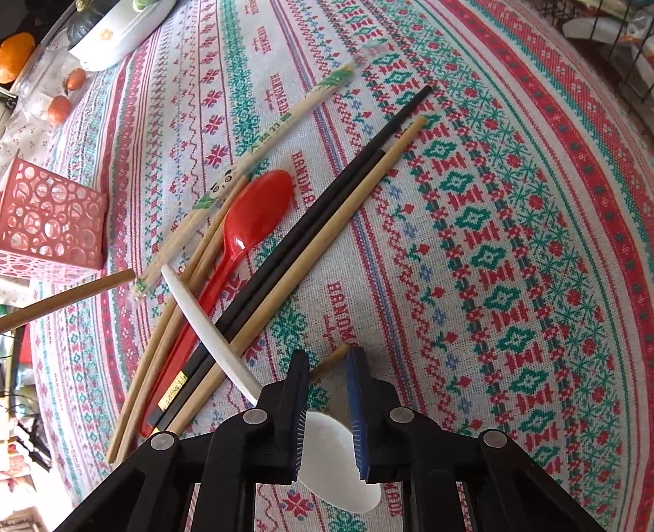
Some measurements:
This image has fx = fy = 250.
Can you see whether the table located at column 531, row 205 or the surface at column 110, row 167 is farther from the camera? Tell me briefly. The surface at column 110, row 167 is the farther one.
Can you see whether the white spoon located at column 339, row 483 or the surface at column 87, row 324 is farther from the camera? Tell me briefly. The surface at column 87, row 324 is the farther one.
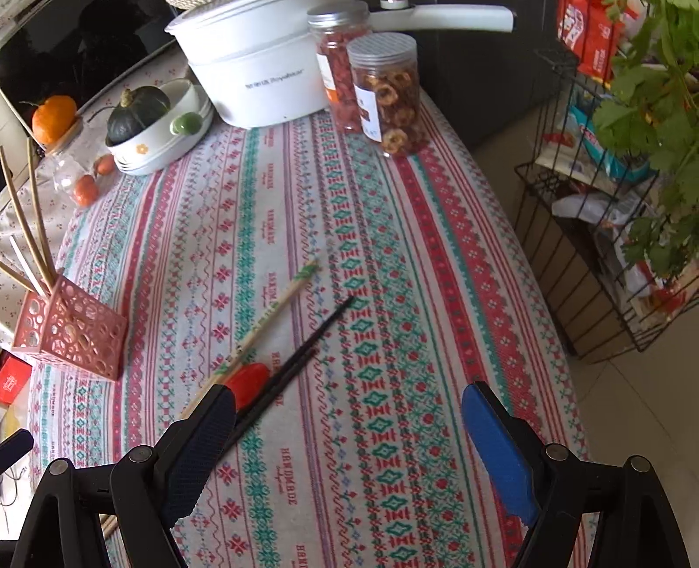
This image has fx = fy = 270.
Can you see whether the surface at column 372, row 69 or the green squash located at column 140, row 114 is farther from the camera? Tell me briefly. The green squash located at column 140, row 114 is the farther one.
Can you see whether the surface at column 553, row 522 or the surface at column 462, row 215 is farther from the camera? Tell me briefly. The surface at column 462, row 215 is the farther one.
